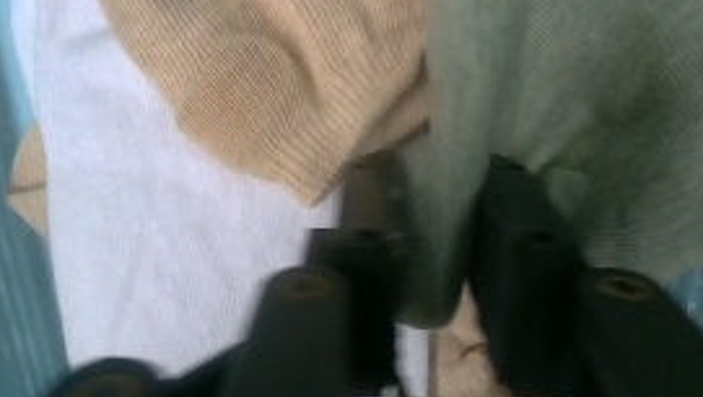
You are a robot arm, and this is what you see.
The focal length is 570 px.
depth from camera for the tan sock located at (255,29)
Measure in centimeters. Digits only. 10.3
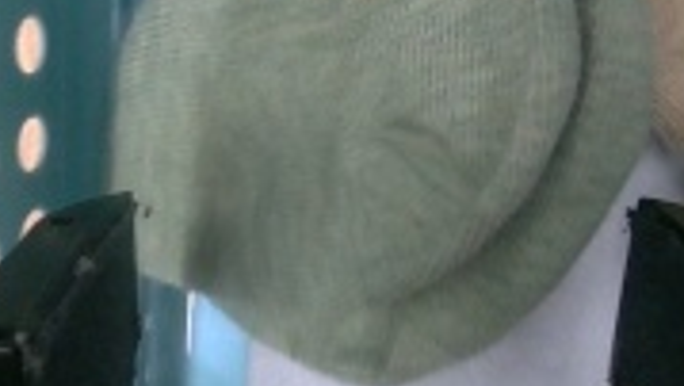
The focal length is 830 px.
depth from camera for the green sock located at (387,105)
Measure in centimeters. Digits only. 11.2
